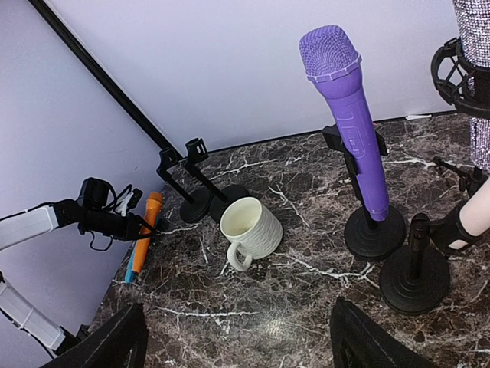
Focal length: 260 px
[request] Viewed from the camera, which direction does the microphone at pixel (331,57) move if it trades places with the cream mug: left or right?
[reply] left
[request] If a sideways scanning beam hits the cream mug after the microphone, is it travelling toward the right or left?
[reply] left
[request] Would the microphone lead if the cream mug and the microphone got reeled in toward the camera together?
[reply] yes
